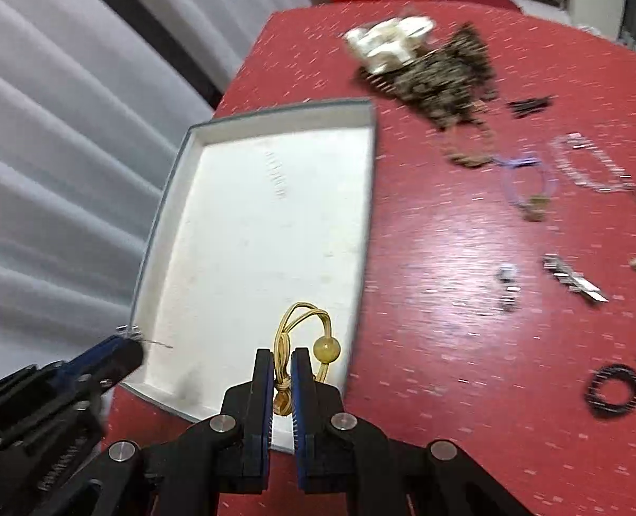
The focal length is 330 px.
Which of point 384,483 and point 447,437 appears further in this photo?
point 447,437

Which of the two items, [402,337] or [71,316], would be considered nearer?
[402,337]

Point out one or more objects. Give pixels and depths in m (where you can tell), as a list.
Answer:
- cream scrunchie [394, 39]: 0.264 m
- purple cord bracelet [523, 178]
- silver chain [590, 165]
- hair clip [573, 280]
- yellow cord bracelet [297, 320]
- red table [473, 392]: 0.196 m

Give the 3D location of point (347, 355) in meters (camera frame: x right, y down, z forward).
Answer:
(0.023, 0.071, 0.230)

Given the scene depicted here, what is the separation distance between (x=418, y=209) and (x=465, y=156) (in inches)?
2.58

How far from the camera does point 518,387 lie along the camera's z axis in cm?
18.6

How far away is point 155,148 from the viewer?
0.465m

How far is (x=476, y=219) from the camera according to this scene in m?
0.235

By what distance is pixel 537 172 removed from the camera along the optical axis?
22.8cm

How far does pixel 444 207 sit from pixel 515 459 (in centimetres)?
20.0

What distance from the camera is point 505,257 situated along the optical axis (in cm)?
21.8

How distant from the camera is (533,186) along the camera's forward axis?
0.226 metres

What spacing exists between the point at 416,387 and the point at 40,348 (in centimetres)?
55.5

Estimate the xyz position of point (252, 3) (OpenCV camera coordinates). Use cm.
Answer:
(-13.3, -61.8, 60.0)

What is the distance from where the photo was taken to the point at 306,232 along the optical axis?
274 millimetres

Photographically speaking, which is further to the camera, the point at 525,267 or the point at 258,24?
the point at 258,24

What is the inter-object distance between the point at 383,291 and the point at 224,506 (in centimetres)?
23.0

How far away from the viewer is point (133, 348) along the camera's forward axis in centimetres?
17.1
